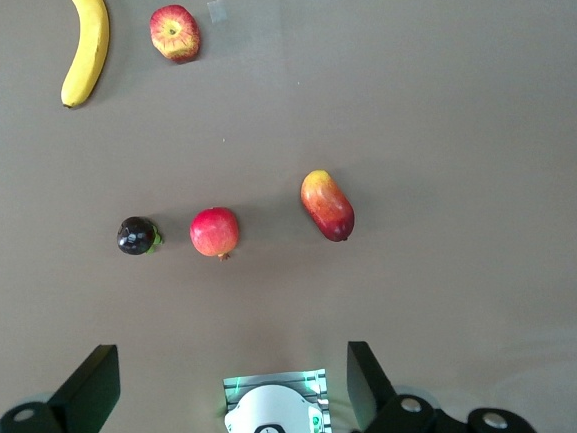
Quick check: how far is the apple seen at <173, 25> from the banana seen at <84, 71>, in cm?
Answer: 15.5 cm
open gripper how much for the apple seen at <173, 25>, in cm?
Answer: 6.7 cm
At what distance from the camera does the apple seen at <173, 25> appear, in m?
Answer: 0.527 m
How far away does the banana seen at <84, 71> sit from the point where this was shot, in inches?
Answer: 22.4 in
